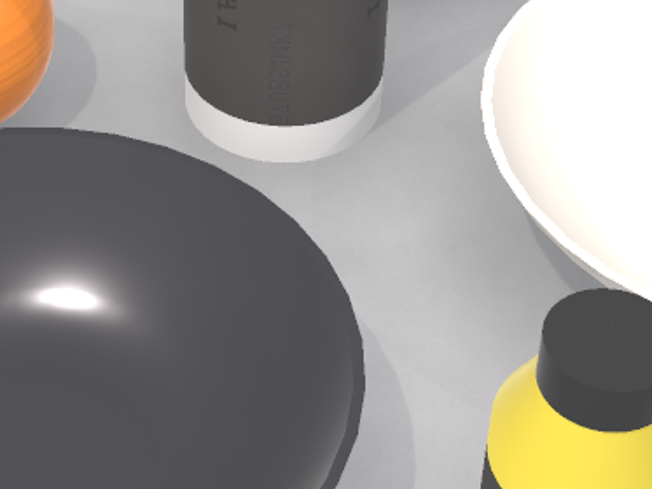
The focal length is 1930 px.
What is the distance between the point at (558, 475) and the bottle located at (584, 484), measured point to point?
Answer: ~6 mm.
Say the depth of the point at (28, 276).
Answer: ~539 mm.
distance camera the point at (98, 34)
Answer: ~638 mm.
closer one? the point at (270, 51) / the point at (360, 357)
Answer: The point at (360, 357).
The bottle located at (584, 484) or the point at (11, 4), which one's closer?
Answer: The bottle located at (584, 484).
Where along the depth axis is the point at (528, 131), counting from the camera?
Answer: ~575 mm.
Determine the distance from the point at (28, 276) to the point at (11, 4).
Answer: ~83 mm.
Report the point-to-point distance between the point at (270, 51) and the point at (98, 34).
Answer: ~95 mm.
